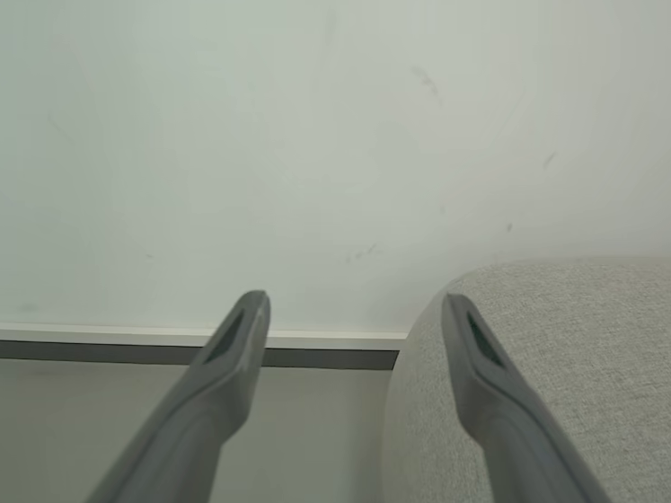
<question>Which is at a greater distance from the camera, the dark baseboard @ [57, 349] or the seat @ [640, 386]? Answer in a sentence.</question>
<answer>The dark baseboard is more distant.</answer>
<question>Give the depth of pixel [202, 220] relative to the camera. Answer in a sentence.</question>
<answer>The depth is 58.3 centimetres.</answer>
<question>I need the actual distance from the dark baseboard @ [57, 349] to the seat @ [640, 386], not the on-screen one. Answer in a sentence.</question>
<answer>It's about 77.6 centimetres.</answer>
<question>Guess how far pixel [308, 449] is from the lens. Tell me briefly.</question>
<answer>Somewhere near 56.6 centimetres.</answer>
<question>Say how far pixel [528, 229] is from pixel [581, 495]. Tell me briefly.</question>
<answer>56.5 centimetres or so.</answer>
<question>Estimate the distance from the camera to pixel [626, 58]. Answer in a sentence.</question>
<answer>The camera is 46.6 centimetres from pixel [626, 58].</answer>
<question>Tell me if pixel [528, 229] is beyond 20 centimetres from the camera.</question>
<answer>Yep</answer>
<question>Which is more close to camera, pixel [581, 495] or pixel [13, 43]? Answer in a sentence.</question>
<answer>That's pixel [581, 495].</answer>
